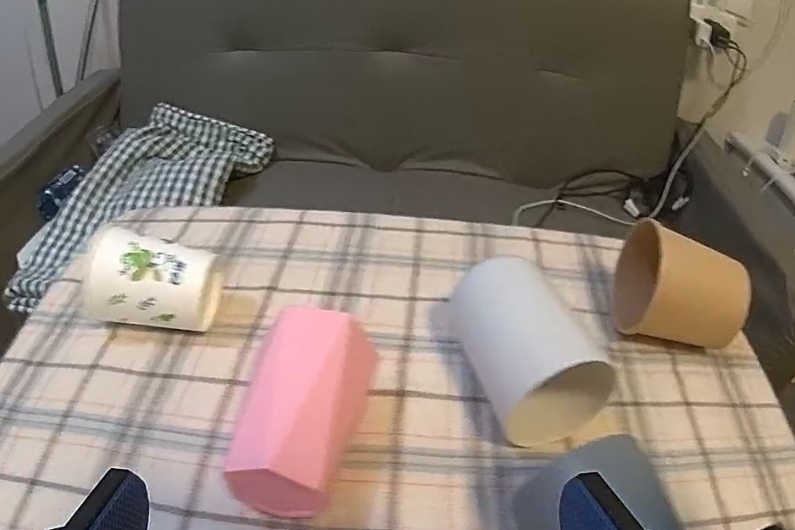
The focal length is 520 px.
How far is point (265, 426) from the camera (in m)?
0.232
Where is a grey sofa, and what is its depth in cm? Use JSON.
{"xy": [397, 89], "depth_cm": 90.4}
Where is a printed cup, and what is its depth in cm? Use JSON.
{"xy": [152, 290], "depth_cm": 31.4}
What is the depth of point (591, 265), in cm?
42.4
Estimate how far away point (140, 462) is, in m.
0.272
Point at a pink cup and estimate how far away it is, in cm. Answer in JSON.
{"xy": [302, 411], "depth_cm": 23.7}
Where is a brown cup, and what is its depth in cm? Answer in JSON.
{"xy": [681, 295], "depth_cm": 30.5}
